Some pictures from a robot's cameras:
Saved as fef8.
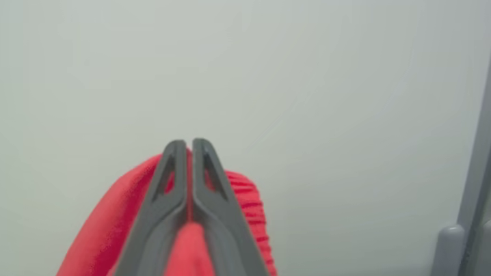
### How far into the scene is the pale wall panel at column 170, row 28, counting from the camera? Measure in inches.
16.8 inches

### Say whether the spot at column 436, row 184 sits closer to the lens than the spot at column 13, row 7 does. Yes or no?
No

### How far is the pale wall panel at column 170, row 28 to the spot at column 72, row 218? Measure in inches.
15.1 inches

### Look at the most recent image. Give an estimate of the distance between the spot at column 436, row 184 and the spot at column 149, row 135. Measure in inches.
17.8 inches

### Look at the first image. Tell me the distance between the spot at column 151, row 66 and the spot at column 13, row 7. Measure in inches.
7.8 inches

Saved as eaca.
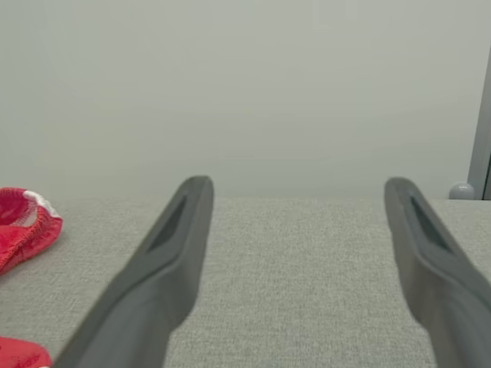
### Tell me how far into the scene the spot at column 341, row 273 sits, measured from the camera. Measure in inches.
12.6 inches

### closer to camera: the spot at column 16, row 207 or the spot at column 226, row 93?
The spot at column 16, row 207

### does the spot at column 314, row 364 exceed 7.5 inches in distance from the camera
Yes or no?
Yes

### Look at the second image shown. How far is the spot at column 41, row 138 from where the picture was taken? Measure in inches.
30.9 inches

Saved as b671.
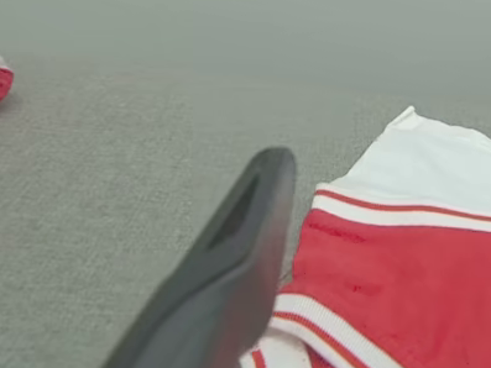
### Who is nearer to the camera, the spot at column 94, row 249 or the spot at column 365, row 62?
The spot at column 94, row 249

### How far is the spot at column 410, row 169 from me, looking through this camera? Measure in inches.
12.6 inches

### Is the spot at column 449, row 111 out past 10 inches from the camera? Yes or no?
Yes

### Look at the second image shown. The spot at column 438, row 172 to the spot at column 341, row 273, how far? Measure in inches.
17.4 inches

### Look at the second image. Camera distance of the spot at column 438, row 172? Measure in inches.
26.9 inches

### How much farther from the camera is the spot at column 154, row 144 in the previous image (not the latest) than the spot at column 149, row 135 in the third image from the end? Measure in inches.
10.1 inches

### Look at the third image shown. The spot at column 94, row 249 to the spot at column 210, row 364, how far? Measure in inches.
8.3 inches

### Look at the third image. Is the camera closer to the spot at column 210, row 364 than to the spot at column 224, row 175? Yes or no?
Yes

